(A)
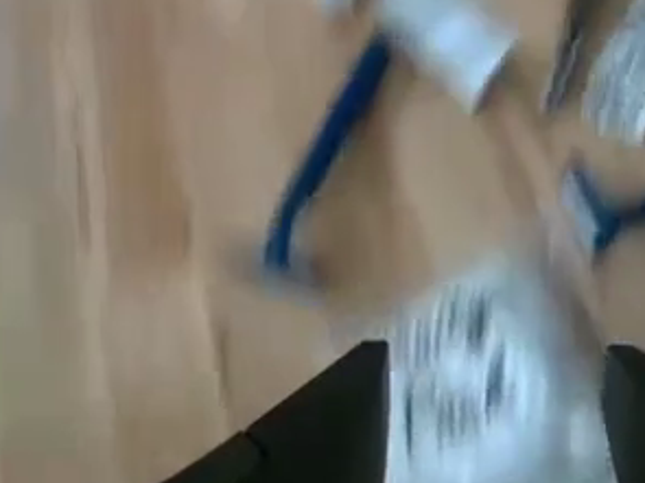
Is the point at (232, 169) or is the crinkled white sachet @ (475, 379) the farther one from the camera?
point at (232, 169)
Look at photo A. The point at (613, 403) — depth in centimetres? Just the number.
9.4
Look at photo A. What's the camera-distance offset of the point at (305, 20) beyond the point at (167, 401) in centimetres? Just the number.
5.9
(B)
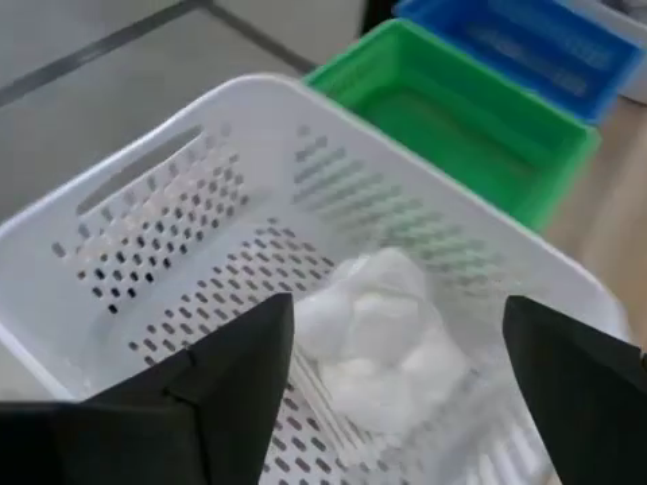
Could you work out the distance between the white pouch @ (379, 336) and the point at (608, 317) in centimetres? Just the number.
8.5
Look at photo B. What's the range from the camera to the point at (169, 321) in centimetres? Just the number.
21.9
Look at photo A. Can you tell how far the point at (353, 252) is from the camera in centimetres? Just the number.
26.7
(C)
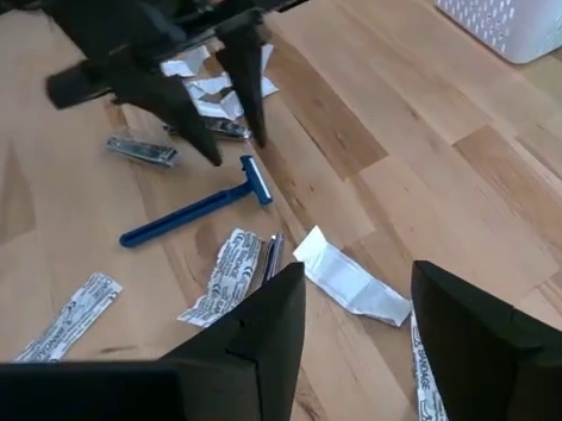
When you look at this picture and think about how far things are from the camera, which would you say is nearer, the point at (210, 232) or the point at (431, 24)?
point at (210, 232)
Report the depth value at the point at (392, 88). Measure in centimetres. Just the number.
32.9
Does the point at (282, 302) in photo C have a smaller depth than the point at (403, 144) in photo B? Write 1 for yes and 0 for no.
1
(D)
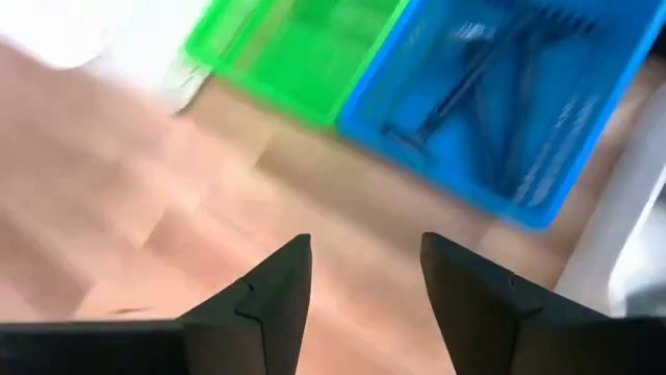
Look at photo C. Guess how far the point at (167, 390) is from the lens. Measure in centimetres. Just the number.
3.6
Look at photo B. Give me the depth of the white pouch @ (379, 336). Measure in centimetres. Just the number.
16.8
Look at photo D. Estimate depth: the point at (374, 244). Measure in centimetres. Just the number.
21.4
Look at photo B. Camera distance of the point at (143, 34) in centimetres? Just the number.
150.4
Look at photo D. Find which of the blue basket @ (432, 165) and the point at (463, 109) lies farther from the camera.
point at (463, 109)
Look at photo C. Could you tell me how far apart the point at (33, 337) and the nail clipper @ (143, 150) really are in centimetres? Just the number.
15.6
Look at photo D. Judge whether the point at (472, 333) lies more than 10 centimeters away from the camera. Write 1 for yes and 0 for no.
0
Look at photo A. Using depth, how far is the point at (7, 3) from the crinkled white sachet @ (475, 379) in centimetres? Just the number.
32.4
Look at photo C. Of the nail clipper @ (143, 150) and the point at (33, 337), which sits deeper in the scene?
nail clipper @ (143, 150)
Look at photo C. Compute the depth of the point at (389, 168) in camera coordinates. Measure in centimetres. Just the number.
28.9
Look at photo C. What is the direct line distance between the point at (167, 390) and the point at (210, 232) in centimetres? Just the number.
26.1
